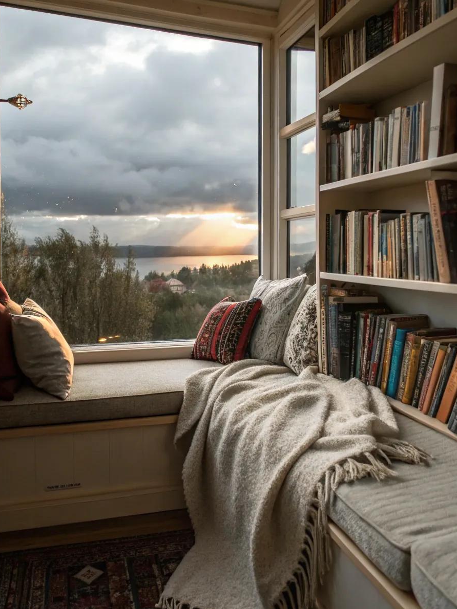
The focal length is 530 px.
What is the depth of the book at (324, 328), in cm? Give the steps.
Edges: (323, 283), (323, 373)
Real size ≈ 38.0 cm
Apparent size = 373 - 283 = 90 px
Depth = focal length * real size / apparent size = 530 * 38.0 / 90 = 223.8 cm
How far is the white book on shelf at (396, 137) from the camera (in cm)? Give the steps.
Edges: (398, 107), (395, 167)
Real size ≈ 20.6 cm
Apparent size = sqrt((398 - 395)^2 + (167 - 107)^2) = 60 px
Depth = focal length * real size / apparent size = 530 * 20.6 / 60 = 182.0 cm
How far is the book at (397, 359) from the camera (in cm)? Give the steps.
Edges: (401, 328), (390, 397)
Real size ≈ 24.1 cm
Apparent size = sqrt((401 - 390)^2 + (397 - 328)^2) = 70 px
Depth = focal length * real size / apparent size = 530 * 24.1 / 70 = 182.5 cm
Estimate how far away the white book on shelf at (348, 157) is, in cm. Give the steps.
Edges: (348, 130), (348, 179)
Real size ≈ 19.7 cm
Apparent size = 179 - 130 = 49 px
Depth = focal length * real size / apparent size = 530 * 19.7 / 49 = 213.1 cm
